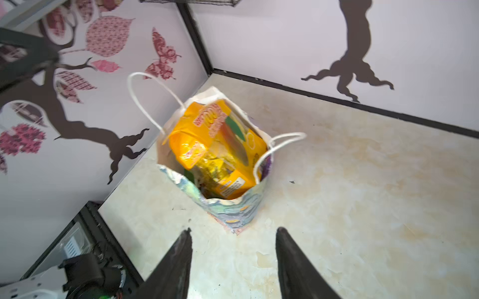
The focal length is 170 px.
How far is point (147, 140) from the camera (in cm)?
73.8
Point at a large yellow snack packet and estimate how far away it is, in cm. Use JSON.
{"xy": [217, 147], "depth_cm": 25.5}
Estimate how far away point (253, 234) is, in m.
0.423
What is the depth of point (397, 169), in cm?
40.7
